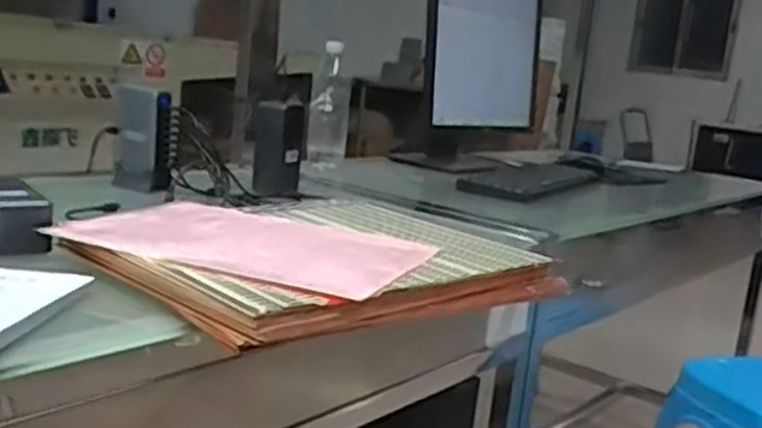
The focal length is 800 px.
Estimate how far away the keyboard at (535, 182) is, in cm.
143.8
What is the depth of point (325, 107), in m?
1.383
